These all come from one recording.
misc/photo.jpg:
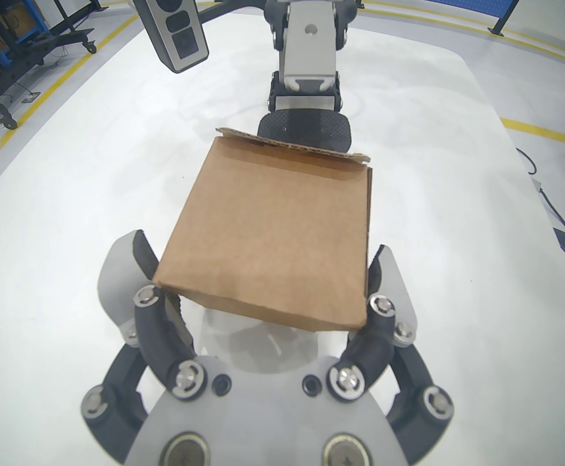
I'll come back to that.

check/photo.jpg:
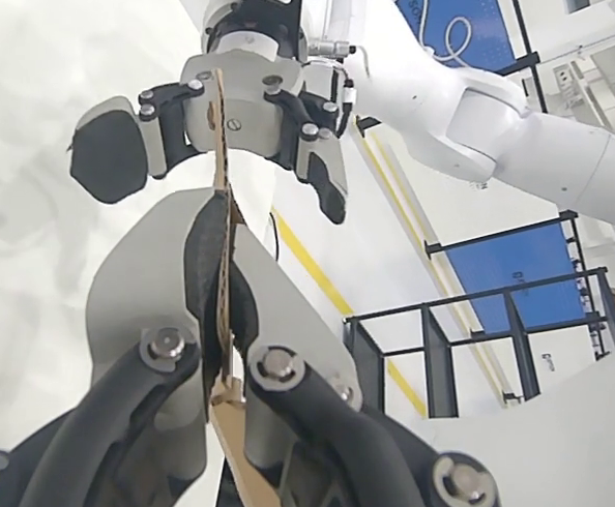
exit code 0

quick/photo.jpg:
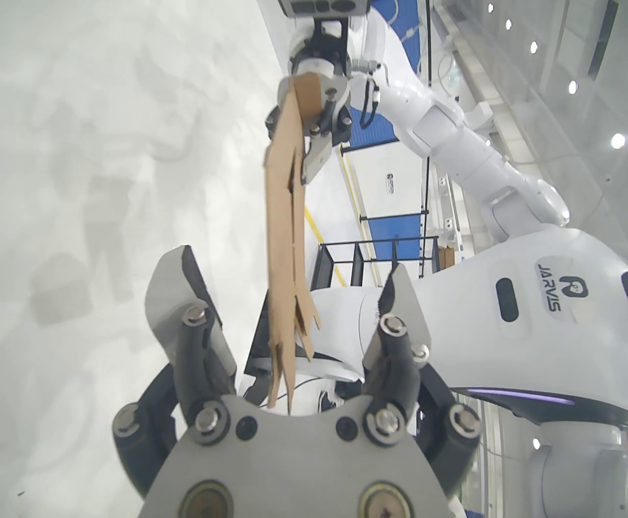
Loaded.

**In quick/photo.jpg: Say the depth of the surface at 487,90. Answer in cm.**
432.5 centimeters.

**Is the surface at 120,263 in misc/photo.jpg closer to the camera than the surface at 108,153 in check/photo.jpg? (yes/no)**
Yes.

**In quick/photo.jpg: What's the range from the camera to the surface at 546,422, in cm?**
29.4 centimeters.

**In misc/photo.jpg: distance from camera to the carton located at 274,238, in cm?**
9.0 centimeters.

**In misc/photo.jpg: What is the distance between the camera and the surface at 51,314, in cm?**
14.5 centimeters.

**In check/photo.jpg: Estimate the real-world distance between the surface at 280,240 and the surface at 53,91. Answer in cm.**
171.7 centimeters.

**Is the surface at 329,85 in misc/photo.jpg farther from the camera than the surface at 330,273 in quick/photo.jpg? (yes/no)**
No.

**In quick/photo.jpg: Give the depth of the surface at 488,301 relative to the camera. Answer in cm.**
35.5 centimeters.

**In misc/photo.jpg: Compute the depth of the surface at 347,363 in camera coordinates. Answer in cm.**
6.0 centimeters.

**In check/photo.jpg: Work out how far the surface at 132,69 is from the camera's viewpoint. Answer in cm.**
50.4 centimeters.

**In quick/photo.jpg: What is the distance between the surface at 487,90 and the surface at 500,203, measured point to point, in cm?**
610.1 centimeters.

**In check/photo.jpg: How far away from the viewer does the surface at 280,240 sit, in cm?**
210.4 centimeters.

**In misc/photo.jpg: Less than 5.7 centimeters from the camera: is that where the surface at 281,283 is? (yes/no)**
No.

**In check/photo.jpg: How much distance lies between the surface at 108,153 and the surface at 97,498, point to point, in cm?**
22.1 centimeters.

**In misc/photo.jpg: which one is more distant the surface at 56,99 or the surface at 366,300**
The surface at 56,99.

